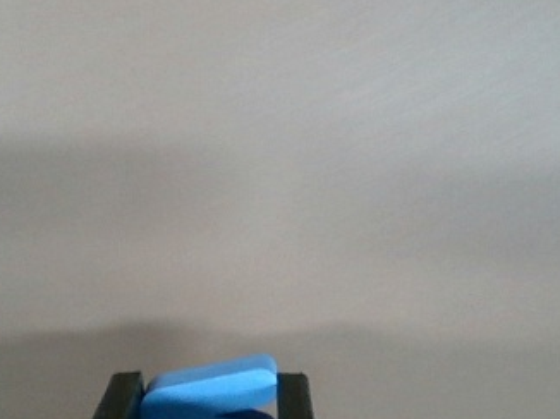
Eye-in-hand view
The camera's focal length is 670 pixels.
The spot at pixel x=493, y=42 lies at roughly 8.3 inches from the camera.
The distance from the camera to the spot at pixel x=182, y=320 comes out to 8.2 inches.
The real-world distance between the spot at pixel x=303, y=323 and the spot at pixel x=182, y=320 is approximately 1.5 inches.
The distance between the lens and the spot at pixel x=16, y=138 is 7.7 inches.
